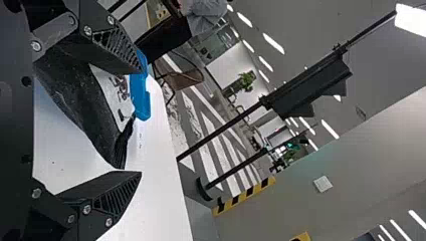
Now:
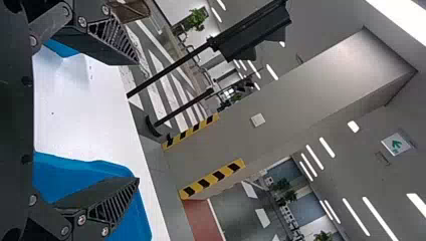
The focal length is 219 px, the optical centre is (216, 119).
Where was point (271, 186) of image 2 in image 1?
out of view
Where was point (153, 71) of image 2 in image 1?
[205, 132]
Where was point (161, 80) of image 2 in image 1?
[212, 141]
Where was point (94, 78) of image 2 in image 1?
[144, 147]
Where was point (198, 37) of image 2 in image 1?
[247, 98]
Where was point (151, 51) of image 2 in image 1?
[203, 113]
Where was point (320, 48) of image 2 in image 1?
[386, 99]
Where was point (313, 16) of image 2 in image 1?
[372, 67]
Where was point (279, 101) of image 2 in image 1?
[348, 162]
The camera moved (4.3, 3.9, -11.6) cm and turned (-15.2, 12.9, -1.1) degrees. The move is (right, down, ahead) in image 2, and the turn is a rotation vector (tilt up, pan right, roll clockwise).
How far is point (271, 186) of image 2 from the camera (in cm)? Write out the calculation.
Same point in image 1: out of view, so can't triangulate
Depth by eye ~ 956.1 cm
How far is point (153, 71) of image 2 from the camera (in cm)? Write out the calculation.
Same point in image 1: (205, 132)
Lens distortion: small
Corrected for the turn = (205, 132) rotated by (15.2, -12.9, 1.1) degrees = (153, 72)
Shift in y = 72 - 71 = 1 px, too small to triangulate
Depth by eye ~ 431.4 cm
